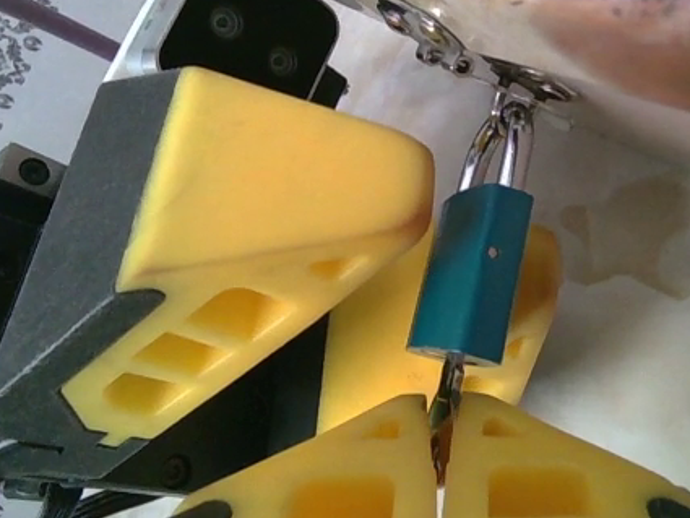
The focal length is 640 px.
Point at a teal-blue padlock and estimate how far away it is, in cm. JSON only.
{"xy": [468, 289], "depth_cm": 8.6}
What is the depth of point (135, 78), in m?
0.099
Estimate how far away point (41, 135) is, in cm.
59.4
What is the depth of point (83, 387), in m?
0.086
